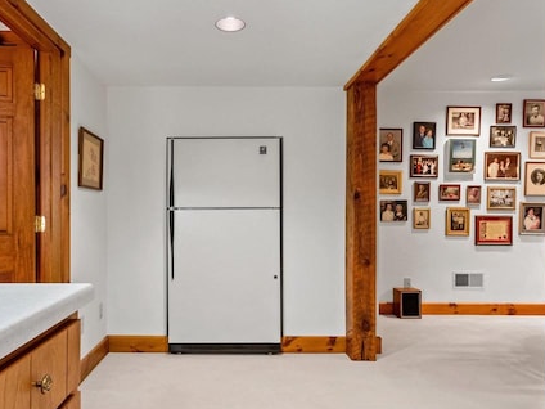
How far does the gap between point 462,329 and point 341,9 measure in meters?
3.47

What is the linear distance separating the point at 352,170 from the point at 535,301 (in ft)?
10.1

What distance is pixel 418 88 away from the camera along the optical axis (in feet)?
16.7

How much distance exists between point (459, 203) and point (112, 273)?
382cm

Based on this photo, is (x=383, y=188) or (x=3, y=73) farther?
(x=383, y=188)

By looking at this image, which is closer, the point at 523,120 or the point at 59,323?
the point at 59,323

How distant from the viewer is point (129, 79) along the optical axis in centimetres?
356

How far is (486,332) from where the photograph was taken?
4.53 meters

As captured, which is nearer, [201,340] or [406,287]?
[201,340]

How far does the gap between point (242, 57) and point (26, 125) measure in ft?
4.78

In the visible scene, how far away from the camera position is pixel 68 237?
2735 mm

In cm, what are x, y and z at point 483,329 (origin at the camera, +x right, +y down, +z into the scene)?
(205, 123, 463)

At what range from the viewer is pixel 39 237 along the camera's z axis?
255 centimetres

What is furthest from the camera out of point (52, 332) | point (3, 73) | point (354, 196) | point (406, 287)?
point (406, 287)

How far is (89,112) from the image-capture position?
10.7ft

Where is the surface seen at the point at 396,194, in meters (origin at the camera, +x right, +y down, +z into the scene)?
(1.37, -0.11, 5.24)

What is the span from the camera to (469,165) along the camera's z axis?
5292 mm

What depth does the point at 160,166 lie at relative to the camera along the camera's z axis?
378 centimetres

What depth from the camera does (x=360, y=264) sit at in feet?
12.0

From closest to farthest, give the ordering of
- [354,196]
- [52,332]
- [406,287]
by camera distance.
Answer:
[52,332] < [354,196] < [406,287]

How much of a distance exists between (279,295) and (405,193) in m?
2.21

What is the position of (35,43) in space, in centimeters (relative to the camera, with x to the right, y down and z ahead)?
(-134, -91, 246)

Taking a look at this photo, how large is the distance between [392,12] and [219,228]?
2.07 metres
